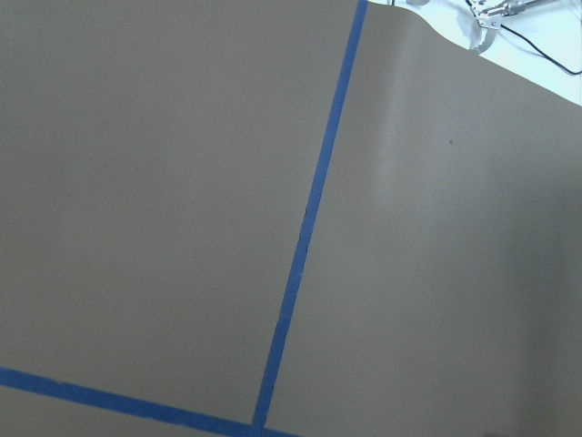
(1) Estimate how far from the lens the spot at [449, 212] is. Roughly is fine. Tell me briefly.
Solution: Around 39cm.
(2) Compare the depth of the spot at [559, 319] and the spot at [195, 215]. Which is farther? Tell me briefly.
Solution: Looks like the spot at [559, 319].
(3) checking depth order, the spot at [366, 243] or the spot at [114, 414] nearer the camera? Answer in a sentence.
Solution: The closer one is the spot at [114, 414].
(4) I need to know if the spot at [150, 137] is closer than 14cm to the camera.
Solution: Nope
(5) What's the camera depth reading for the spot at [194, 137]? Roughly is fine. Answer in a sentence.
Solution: That's 33cm.
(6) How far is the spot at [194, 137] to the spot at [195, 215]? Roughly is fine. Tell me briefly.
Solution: About 6cm.
